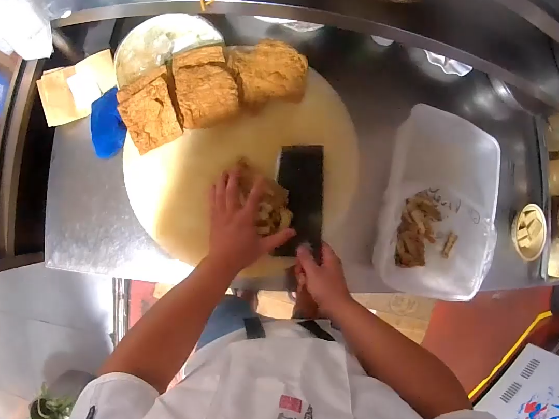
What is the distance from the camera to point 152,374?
392 millimetres

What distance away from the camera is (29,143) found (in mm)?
641

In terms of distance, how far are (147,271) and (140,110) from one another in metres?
1.10

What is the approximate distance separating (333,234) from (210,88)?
1.215 feet

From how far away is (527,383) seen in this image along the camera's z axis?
1365 millimetres

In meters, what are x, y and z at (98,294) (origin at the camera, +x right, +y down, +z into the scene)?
(-0.890, 0.415, 1.348)

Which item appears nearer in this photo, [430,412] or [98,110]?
[430,412]

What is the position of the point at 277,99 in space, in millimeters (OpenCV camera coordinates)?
(-3, -211, 586)

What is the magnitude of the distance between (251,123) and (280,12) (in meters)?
0.33

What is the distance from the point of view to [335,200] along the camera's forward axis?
0.63 m

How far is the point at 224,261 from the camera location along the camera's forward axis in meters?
0.51

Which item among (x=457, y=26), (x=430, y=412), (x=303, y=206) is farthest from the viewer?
(x=457, y=26)

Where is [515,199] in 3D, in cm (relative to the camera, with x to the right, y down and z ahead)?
(75.6, -4.3, 81.1)

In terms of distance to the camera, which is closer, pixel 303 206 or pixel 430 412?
pixel 430 412

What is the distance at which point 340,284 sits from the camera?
0.53 meters

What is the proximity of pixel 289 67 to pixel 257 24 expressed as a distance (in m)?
0.23

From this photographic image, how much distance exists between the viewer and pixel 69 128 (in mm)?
622

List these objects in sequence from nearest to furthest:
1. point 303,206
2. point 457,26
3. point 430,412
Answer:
point 430,412, point 303,206, point 457,26

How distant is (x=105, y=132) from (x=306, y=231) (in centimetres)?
48.6

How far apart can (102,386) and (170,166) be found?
0.41 metres

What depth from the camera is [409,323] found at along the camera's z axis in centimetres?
163.9

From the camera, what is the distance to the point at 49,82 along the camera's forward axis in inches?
21.66
